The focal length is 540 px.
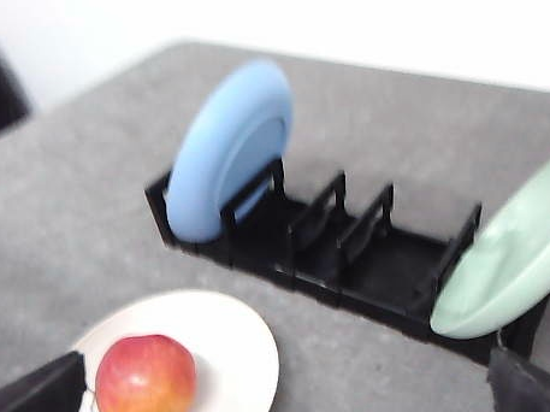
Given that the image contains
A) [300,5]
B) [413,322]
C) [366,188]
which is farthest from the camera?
[300,5]

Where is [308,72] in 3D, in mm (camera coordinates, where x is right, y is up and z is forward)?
(58, 227, 944)

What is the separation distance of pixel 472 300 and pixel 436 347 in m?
0.055

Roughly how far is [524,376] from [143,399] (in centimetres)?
34.5

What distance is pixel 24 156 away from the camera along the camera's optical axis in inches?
34.11

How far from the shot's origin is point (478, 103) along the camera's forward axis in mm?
775

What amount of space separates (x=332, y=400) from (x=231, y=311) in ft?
0.414

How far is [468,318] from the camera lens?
1.206 feet

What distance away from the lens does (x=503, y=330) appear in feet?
1.374

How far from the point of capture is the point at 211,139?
1.590 feet

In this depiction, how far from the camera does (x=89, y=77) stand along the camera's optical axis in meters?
1.473

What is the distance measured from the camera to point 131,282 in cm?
59.1

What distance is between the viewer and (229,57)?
1.055 m

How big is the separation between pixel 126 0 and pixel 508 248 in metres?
1.020

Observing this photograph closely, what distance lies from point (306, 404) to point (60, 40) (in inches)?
51.73

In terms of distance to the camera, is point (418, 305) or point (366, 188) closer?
point (418, 305)

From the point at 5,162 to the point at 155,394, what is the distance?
0.599 m

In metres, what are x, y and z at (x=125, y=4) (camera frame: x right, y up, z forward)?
(-0.323, 0.436, 1.222)

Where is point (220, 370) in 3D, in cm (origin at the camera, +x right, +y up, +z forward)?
(-4.8, -14.5, 47.5)

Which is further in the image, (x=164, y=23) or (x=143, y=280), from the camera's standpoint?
(x=164, y=23)

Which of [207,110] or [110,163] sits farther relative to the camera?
[110,163]

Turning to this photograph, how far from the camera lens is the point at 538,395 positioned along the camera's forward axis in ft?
0.322

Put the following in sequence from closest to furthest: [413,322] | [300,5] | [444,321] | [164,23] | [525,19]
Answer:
[444,321]
[413,322]
[525,19]
[300,5]
[164,23]
